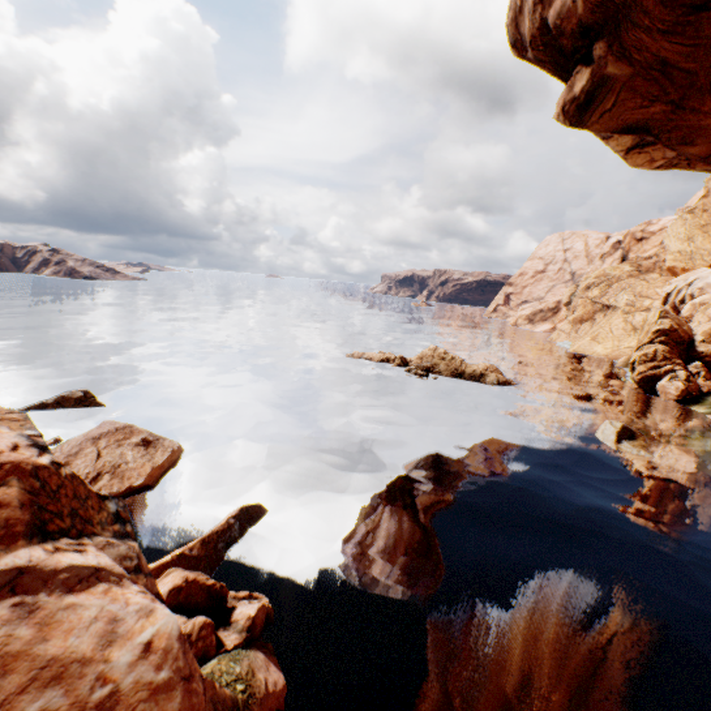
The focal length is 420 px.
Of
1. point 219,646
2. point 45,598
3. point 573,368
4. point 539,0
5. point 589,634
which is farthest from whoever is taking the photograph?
point 573,368

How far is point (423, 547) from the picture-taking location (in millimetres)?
14587

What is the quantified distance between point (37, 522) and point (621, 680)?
12801 mm

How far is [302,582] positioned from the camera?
40.7 ft

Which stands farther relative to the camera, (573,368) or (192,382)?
(573,368)

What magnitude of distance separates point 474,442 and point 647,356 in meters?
27.2

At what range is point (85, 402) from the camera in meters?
24.2

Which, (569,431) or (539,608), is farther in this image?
(569,431)

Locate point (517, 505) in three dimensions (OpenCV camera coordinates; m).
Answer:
(6.77, 6.25, 17.91)

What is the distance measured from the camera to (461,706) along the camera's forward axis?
30.6 feet

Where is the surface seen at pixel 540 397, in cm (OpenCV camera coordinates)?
(1585, 350, 3625)

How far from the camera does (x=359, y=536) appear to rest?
48.6ft

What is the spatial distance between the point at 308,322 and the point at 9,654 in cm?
6958

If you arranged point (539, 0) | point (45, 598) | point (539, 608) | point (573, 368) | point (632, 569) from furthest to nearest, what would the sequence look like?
1. point (573, 368)
2. point (539, 0)
3. point (632, 569)
4. point (539, 608)
5. point (45, 598)

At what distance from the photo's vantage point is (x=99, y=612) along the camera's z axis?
171 inches

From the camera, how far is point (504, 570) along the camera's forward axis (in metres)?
13.8

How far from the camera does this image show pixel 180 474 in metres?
17.8

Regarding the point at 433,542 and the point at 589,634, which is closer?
the point at 589,634

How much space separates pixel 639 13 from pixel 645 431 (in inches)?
984

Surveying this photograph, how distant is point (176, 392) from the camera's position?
28.5 meters

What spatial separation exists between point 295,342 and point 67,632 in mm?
48253

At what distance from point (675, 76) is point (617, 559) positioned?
18.7 m

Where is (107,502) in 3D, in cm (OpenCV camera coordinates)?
(-355, 209, 601)
